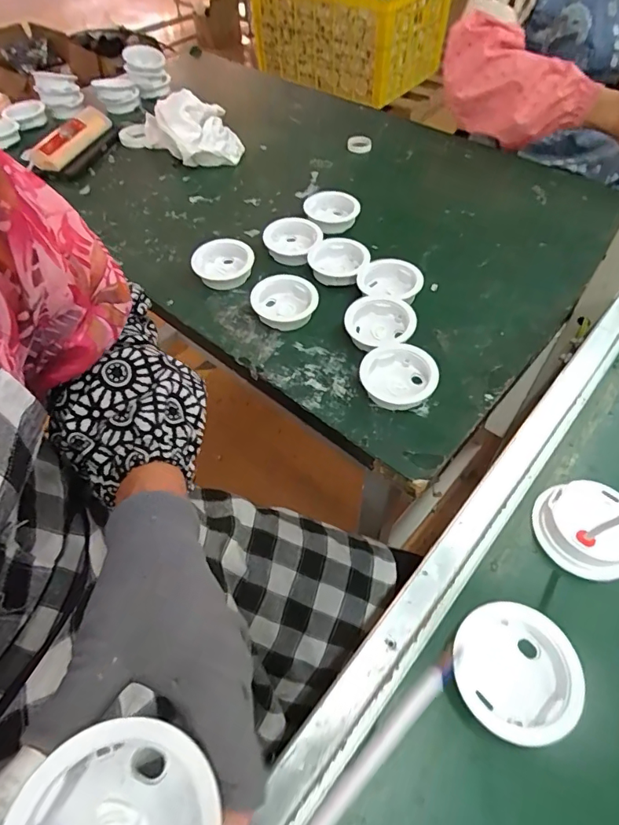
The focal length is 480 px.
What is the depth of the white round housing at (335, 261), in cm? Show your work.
Edges: (307, 259), (370, 259)
Actual size ~ 7.8 cm
Size in the image = 370 - 307 = 63 px
Distance from the camera = focal length * actual size / size in the image = 480 * 7.8 / 63 = 59.4 cm
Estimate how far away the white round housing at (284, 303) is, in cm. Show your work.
Edges: (249, 301), (318, 301)
Actual size ~ 7.8 cm
Size in the image = 318 - 249 = 69 px
Distance from the camera = focal length * actual size / size in the image = 480 * 7.8 / 69 = 54.3 cm
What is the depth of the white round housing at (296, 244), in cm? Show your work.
Edges: (261, 238), (323, 238)
Actual size ~ 7.8 cm
Size in the image = 323 - 261 = 62 px
Distance from the camera = focal length * actual size / size in the image = 480 * 7.8 / 62 = 60.4 cm
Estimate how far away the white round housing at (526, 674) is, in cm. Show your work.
Edges: (518, 603), (518, 746)
Actual size ~ 8.7 cm
Size in the image = 746 - 603 = 143 px
Distance from the camera = focal length * actual size / size in the image = 480 * 8.7 / 143 = 29.2 cm
